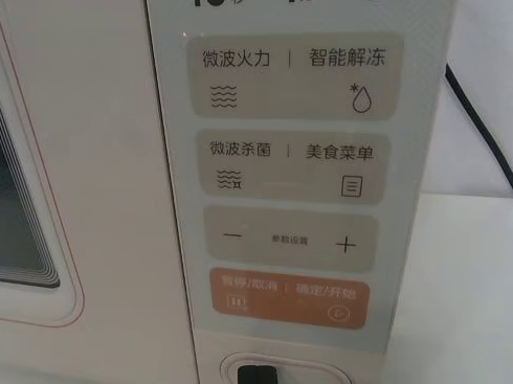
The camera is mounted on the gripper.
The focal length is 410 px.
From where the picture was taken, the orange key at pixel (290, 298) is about 15.6 centimeters away.
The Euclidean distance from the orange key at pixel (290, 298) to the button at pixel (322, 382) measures 4.7 centimeters.
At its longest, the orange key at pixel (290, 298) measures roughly 5.9 centimeters.
